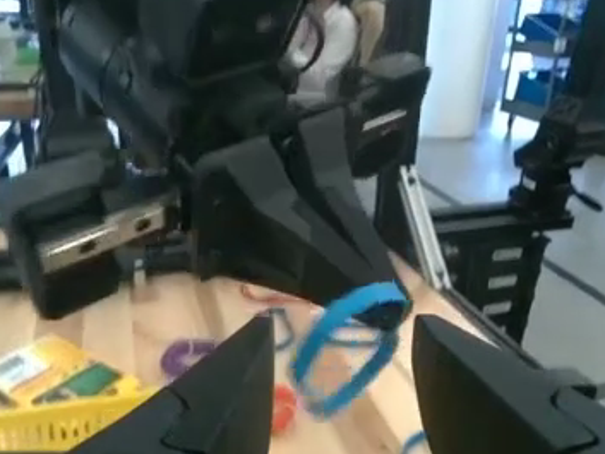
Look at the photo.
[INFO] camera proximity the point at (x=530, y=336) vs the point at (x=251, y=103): The point at (x=251, y=103).
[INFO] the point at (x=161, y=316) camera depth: 54.2 cm.
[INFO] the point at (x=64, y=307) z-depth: 19.2 cm.
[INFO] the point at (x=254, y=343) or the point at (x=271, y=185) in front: The point at (x=254, y=343).
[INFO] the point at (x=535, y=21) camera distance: 404.6 cm.
